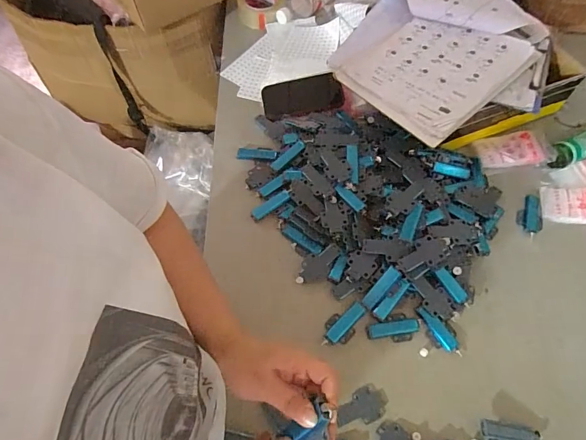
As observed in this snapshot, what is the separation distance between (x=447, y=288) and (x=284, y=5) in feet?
2.509

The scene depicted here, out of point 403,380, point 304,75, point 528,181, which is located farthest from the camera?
point 304,75

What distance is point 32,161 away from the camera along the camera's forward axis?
0.223m

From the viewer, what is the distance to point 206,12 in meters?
0.890

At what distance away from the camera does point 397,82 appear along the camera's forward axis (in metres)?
0.687

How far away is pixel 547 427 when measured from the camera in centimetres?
53.4

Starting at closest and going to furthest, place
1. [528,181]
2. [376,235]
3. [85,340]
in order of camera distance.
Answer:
[85,340] → [376,235] → [528,181]

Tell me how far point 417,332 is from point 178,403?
385mm

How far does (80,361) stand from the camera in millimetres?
257

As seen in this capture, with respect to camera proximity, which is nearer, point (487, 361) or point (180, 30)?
point (487, 361)

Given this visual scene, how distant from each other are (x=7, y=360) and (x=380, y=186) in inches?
21.92

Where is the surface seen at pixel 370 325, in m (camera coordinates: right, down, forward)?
(0.119, 0.163, 0.598)

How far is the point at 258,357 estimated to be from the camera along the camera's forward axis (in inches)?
14.77

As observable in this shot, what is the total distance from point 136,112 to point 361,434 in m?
0.966

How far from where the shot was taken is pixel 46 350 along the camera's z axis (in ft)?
0.786

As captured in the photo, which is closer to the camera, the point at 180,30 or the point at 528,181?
the point at 528,181

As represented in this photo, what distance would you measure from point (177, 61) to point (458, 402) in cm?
92.2

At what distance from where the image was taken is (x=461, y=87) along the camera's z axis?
68.0 centimetres

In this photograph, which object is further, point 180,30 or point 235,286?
point 180,30

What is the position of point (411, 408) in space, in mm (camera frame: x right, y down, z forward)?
(168, 266, 548)

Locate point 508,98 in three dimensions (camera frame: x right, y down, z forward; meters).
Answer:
(0.379, -0.213, 0.684)

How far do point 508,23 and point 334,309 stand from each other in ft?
2.054

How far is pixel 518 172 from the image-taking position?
73.7 cm
